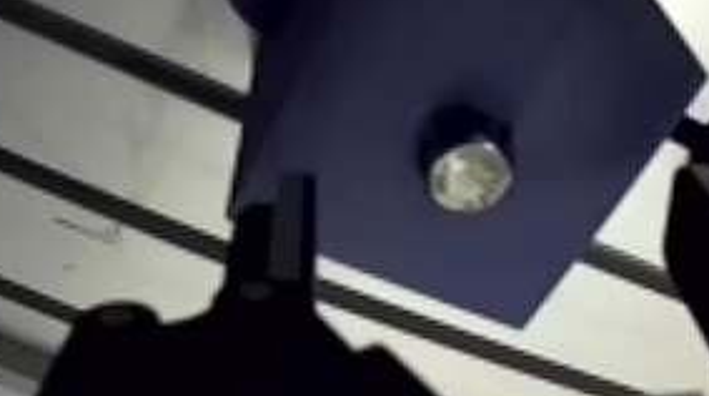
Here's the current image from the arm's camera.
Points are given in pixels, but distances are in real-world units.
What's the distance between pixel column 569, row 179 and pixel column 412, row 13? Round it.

5 centimeters

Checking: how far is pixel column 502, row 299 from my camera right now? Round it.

21 centimeters

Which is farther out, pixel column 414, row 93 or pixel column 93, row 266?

Pixel column 93, row 266

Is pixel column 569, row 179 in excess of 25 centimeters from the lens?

Nope

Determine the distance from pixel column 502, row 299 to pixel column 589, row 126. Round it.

5 centimeters

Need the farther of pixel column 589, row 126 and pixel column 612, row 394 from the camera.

Pixel column 612, row 394

